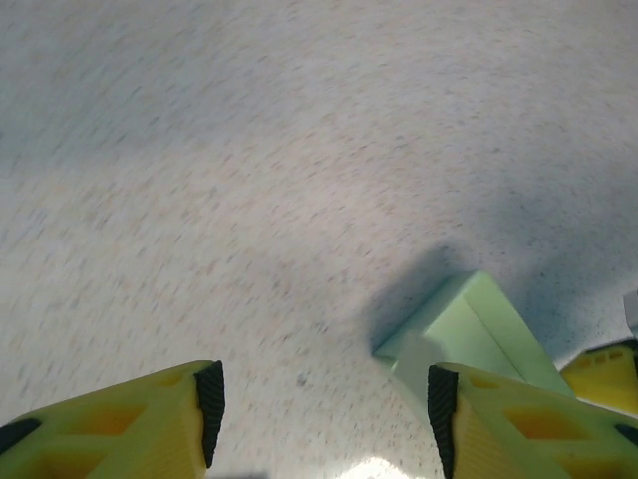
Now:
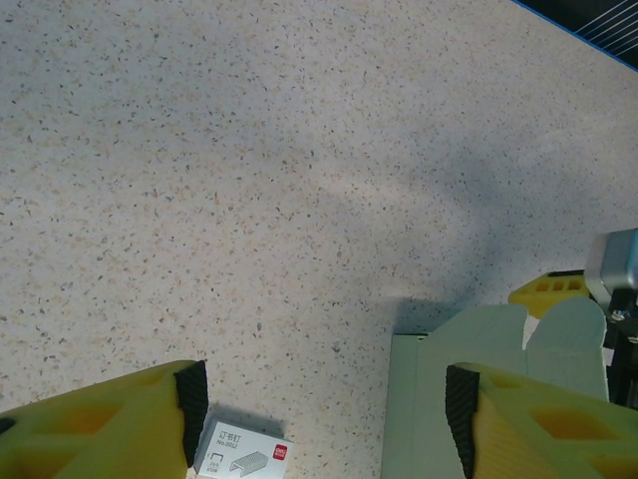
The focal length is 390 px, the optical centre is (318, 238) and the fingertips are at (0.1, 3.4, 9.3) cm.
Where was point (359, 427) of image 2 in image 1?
[351, 448]
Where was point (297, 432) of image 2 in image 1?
[284, 476]
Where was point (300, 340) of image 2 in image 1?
[261, 387]
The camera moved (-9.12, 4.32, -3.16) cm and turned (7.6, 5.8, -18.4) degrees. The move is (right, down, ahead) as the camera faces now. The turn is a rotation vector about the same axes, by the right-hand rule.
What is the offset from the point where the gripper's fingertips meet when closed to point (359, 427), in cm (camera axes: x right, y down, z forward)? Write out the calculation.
In image 1: (351, 448)
Lens distortion: small
Without the rotation = (351, 448) rotated by (-7.6, -5.8, 18.4) degrees = (230, 514)
Parallax in x = 230 - 359 = -129 px
Pixels from centre = 230 - 318 = -88 px
Depth = (focal length * move right - pixels from centre * move ahead) / parallax = (390 * (-9.12) - (-88) * (-3.16)) / (-129) = (-3556.8 - 278.08) / (-129) = -3834.88 / (-129) = 29.7 cm
Right of the camera = (x - centre x) * depth / focal length = (359 - 318) * 29.7 / 390 = 3.1 cm
Down from the camera = (y - centre y) * depth / focal length = (427 - 238) * 29.7 / 390 = 14.4 cm
From the fingertips = (right, down, depth) - fingertips = (3.1, 14.4, 29.7) - (0.1, 3.4, 9.3) = (3.0, 11.0, 20.4) cm
Between the fingers? no
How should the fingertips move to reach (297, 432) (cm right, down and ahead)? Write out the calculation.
In image 1: (284, 476)
Lens distortion: small
Without the rotation = (284, 476) rotated by (-7.6, -5.8, 18.4) degrees = (147, 527)
Parallax in x = 147 - 297 = -150 px
Pixels from centre = 147 - 318 = -171 px
Depth = (focal length * move right - pixels from centre * move ahead) / parallax = (390 * (-9.12) - (-171) * (-3.16)) / (-150) = (-3556.8 - 540.36) / (-150) = -4097.16 / (-150) = 27.3 cm
Right of the camera = (x - centre x) * depth / focal length = (297 - 318) * 27.3 / 390 = -1.5 cm
Down from the camera = (y - centre y) * depth / focal length = (432 - 238) * 27.3 / 390 = 13.6 cm
From the fingertips = (right, down, depth) - fingertips = (-1.5, 13.6, 27.3) - (0.1, 3.4, 9.3) = (-1.6, 10.2, 18.0) cm
Between the fingers? no
